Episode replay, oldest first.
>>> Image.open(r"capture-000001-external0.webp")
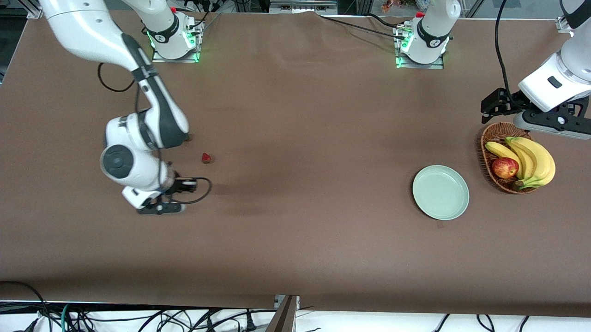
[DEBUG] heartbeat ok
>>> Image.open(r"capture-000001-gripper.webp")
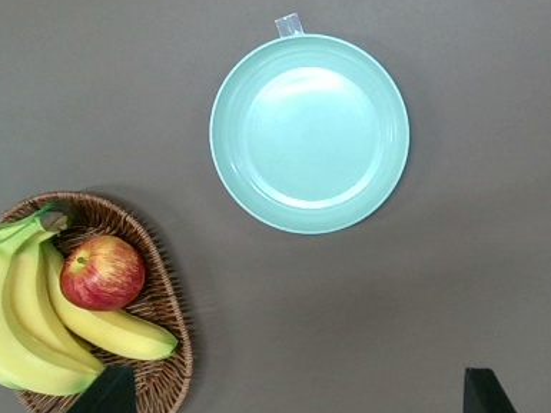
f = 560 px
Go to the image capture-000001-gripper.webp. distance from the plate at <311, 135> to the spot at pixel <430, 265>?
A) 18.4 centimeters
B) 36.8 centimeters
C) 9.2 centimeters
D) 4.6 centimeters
A
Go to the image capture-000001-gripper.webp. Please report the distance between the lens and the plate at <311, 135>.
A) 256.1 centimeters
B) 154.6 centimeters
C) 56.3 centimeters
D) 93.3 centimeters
C
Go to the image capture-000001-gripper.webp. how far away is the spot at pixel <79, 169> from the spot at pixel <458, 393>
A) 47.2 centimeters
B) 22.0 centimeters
A
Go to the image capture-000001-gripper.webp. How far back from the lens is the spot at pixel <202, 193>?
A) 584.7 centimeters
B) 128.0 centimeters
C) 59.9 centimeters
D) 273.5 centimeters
C
